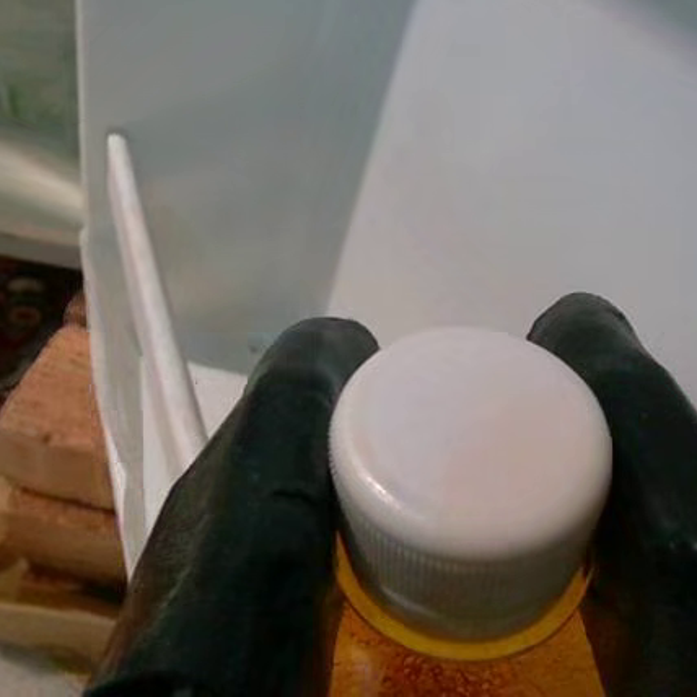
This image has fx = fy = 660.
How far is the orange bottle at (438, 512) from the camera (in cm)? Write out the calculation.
True size: about 2.4 cm
Edge pixels: (342, 512), (598, 512)
Size in pixels = 598 - 342 = 256 px
Distance from the camera = focal length * true size / size in pixels = 660 * 2.4 / 256 = 6.2 cm
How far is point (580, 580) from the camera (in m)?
0.068
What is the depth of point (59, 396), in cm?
38.0
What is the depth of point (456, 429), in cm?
6.3
